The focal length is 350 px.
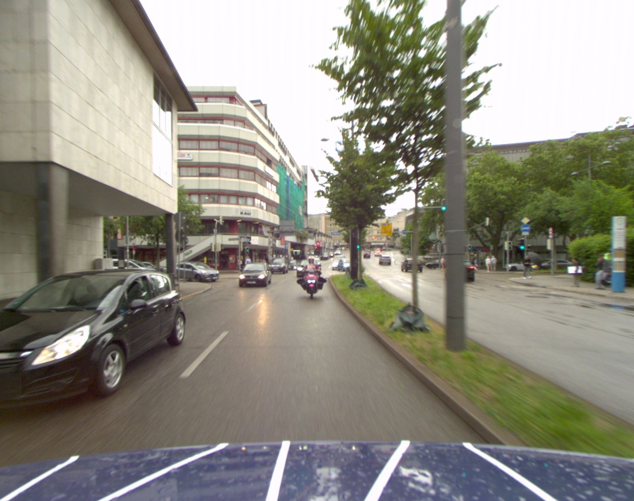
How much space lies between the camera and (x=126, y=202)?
13299 millimetres

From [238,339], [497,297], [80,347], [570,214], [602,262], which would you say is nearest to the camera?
[80,347]

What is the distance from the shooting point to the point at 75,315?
528 centimetres

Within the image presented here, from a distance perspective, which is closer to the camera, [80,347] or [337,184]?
[80,347]

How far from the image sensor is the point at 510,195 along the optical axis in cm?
4409

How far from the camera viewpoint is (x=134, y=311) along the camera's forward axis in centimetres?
539

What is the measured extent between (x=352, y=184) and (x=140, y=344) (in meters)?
12.8

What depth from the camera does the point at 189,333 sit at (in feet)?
25.8

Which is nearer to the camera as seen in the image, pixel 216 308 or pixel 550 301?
pixel 216 308

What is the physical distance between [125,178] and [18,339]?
9964 mm

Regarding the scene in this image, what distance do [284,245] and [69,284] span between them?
2128 inches

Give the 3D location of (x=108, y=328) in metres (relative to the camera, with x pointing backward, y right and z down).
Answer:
(-4.15, -2.63, 0.98)

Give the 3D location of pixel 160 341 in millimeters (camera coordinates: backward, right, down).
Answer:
(-5482, -2594, 1488)

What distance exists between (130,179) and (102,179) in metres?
2.15

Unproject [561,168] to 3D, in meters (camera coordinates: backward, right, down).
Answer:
(-49.14, 31.03, -10.43)

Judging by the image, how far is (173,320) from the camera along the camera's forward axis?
612 cm

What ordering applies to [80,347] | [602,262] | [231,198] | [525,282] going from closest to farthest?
[80,347]
[602,262]
[525,282]
[231,198]

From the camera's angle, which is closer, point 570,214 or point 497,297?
point 497,297

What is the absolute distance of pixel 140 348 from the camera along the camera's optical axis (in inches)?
186

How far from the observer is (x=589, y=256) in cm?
2261

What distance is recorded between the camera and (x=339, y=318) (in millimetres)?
9733

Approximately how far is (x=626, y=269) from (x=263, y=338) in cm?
1754

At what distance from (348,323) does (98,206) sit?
11.8 metres
